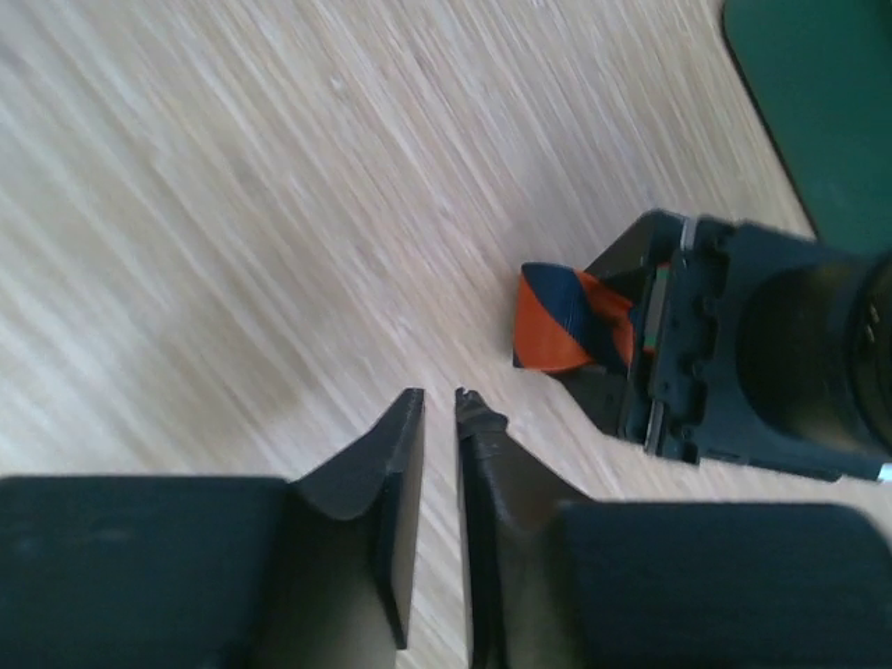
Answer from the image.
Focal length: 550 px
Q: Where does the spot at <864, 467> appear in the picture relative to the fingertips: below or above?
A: below
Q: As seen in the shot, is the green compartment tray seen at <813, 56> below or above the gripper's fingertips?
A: above
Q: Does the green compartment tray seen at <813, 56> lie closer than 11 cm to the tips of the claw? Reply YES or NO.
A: NO
